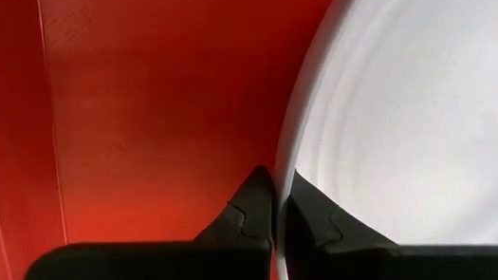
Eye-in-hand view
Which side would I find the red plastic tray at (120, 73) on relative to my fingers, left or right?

left

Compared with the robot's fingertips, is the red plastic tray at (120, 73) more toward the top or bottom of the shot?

top

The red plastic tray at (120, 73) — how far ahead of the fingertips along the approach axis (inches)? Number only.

0.4

